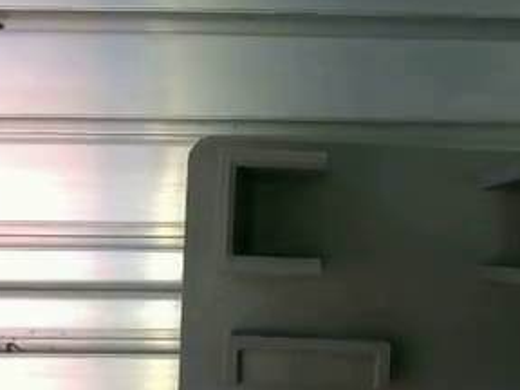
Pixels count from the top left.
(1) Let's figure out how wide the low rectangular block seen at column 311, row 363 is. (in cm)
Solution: Around 1.7 cm.
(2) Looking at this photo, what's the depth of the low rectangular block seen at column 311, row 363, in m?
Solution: Around 0.251 m.
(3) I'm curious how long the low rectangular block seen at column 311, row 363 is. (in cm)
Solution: Around 5.5 cm.
